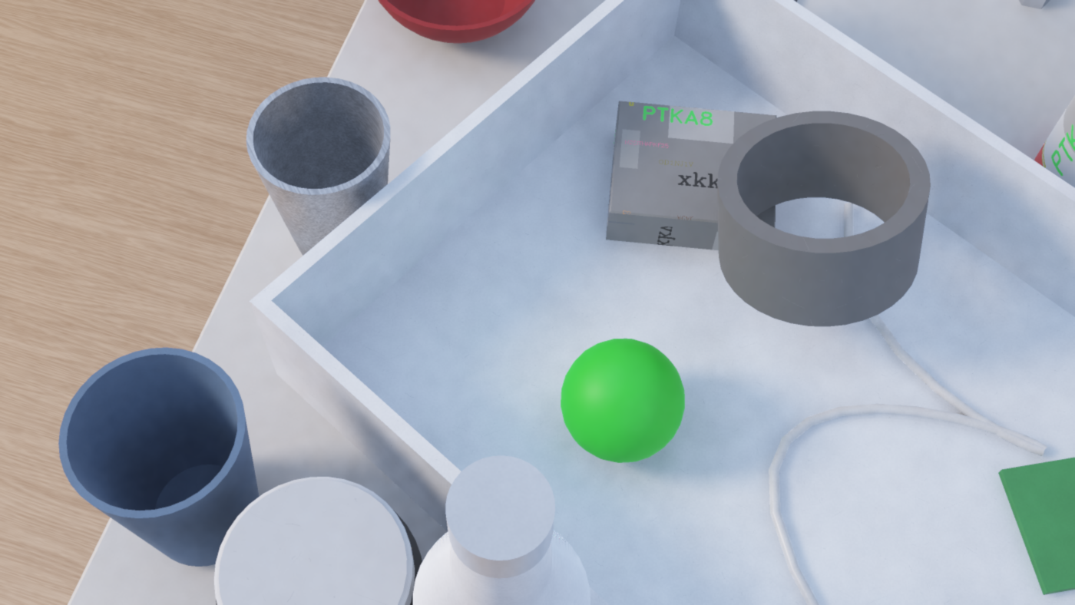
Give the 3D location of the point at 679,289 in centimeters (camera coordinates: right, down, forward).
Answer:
(7.2, -0.6, 64.3)

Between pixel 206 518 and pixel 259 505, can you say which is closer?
pixel 259 505

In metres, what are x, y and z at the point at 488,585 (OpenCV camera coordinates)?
(-0.014, 0.081, 0.366)

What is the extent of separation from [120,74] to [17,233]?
0.761ft

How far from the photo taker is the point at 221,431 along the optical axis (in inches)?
22.06

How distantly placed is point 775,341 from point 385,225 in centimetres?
20.0

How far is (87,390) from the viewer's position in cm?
50.7

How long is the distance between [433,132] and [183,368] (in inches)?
8.80

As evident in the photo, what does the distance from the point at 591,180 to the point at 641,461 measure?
0.159 meters

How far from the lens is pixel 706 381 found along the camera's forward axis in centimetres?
62.0

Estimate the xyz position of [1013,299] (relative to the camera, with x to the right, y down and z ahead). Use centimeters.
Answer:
(24.0, -0.2, 64.5)

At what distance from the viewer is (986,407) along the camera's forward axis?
61.6 centimetres

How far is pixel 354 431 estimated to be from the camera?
58.1cm

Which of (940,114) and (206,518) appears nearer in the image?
(206,518)

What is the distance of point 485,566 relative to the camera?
0.349 m

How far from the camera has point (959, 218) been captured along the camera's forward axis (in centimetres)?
65.2

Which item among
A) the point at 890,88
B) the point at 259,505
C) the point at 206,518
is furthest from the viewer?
the point at 890,88

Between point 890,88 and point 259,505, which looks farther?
point 890,88

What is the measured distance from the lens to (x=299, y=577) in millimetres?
459

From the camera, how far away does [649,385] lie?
1.831ft

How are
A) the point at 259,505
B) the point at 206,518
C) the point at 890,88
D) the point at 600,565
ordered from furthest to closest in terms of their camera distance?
1. the point at 890,88
2. the point at 600,565
3. the point at 206,518
4. the point at 259,505

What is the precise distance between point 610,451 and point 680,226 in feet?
0.434

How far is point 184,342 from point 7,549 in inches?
10.40
